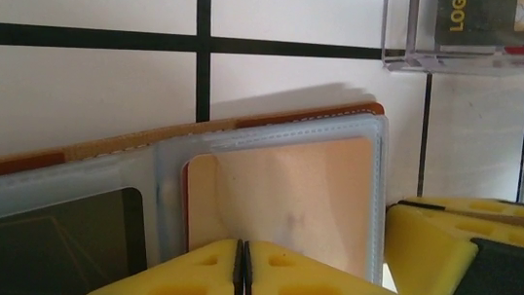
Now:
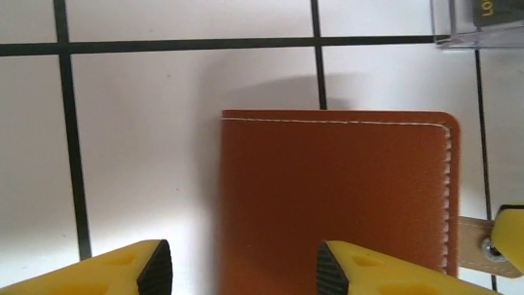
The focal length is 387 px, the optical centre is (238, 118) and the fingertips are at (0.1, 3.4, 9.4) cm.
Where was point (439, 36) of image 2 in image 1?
[390, 51]
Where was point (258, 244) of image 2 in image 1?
out of view
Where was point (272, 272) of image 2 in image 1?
out of view
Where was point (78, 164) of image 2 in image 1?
out of view
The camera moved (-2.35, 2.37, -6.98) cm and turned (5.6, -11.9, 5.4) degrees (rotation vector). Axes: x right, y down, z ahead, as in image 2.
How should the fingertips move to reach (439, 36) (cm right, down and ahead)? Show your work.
Same point in image 1: (390, 51)
Lens distortion: small
With the camera's turn undone = (390, 51) rotated by (-5.6, 11.9, -5.4) degrees = (483, 65)
Disparity in x = 483 - 439 = 44 px
Pixels from centre = 483 - 238 = 245 px
Depth = (focal length * move right - pixels from centre * move ahead) / disparity = (387 * (-2.35) - 245 * (-6.98)) / 44 = (-909.45 - (-1710.1)) / 44 = 800.65 / 44 = 18.2 cm
Right of the camera ≈ 9.6 cm
Down from the camera ≈ -3.9 cm
Offset = (right, down, depth) - fingertips = (9.6, -3.9, 18.2) - (0.1, 3.4, 9.4) = (9.5, -7.3, 8.8) cm
Between the fingers? no
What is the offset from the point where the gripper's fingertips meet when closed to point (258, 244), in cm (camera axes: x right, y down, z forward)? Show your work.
Same point in image 1: out of view, so can't triangulate
Depth ≈ 12.8 cm
Right of the camera = (x - centre x) * depth / focal length = (258 - 238) * 12.8 / 387 = 0.7 cm
Down from the camera = (y - centre y) * depth / focal length = (244 - 118) * 12.8 / 387 = 4.2 cm
Offset = (right, down, depth) - fingertips = (0.7, 4.2, 12.8) - (0.1, 3.4, 9.4) = (0.6, 0.8, 3.4) cm
Between the fingers? no
